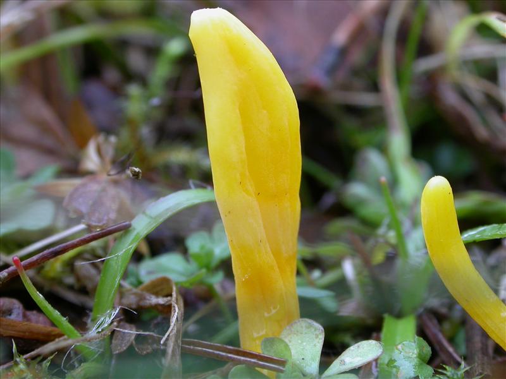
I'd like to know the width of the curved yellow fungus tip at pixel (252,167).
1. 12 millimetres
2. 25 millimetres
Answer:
1
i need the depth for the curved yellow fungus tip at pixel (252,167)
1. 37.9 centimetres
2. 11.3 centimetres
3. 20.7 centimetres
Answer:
2
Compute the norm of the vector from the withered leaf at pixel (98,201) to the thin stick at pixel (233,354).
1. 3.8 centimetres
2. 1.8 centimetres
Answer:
1
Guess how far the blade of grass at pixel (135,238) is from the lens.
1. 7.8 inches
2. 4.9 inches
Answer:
2
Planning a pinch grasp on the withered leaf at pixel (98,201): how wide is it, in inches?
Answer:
0.4 inches
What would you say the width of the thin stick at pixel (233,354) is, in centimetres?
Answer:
0.2 centimetres
